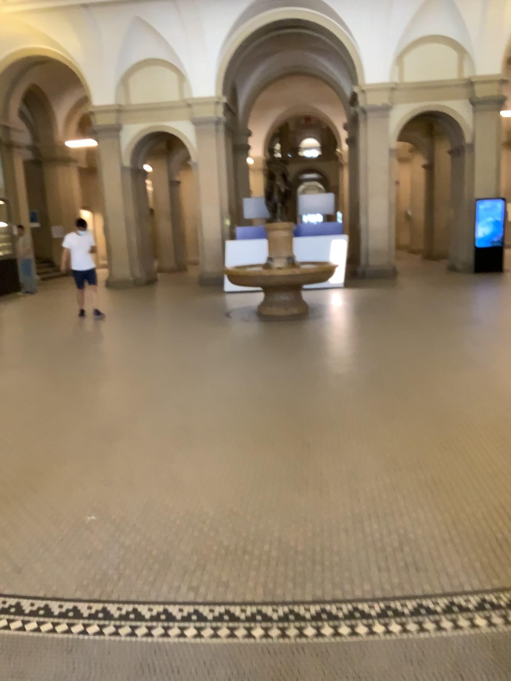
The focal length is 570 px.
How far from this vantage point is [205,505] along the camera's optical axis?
120 inches

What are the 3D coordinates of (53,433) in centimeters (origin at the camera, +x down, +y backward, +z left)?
(70, -425, 150)

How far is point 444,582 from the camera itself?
2.31 meters

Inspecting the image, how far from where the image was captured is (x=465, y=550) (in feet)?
8.26

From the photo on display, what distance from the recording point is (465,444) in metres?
3.69

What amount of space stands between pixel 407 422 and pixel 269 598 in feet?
7.17

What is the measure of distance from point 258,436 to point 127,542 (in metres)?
1.47

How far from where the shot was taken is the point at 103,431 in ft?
14.0

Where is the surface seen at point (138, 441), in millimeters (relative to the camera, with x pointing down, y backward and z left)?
(721, -4016, 826)

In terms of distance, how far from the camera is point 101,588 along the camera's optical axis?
2.39 m

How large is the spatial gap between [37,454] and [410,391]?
9.73ft

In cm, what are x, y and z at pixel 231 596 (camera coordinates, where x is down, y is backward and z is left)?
(102, -228, 10)

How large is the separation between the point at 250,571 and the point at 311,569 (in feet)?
0.85

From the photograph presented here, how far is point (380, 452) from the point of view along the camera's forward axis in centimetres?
364

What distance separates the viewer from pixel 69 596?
2.35m

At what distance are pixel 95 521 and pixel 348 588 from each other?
53.2 inches

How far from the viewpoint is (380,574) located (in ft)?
7.81
